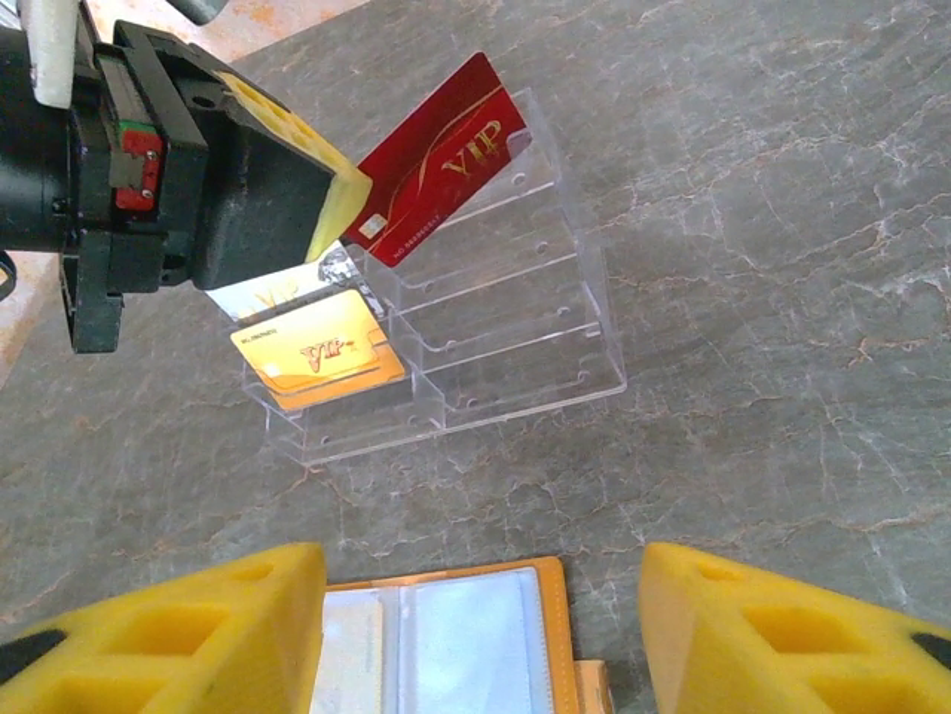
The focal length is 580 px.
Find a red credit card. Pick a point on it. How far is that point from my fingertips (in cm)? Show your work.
Where the fingertips would meet: at (483, 570), depth: about 9.3 cm
Red credit card: at (450, 148), depth: about 22.8 cm
Forward = object depth - fingertip depth = 22.8 - 9.3 = 13.5 cm
Right of the fingertips: about -1.2 cm
Down from the fingertips: about -11.5 cm
Total distance = sqrt(forward^2 + right^2 + down^2) = sqrt(13.5^2 + (-1.2)^2 + (-11.5)^2) = 17.8 cm
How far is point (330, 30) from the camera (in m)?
0.574
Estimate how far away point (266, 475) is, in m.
0.358
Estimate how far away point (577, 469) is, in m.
0.268
